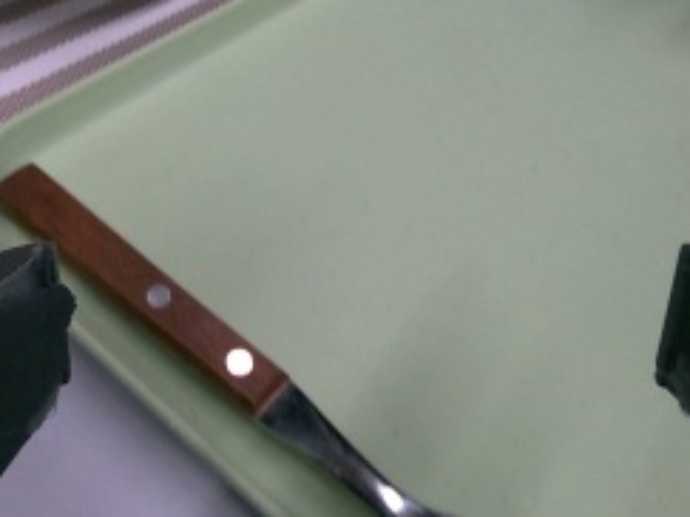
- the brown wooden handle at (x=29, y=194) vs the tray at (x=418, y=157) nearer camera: brown wooden handle
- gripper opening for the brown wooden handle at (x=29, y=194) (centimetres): 1.3
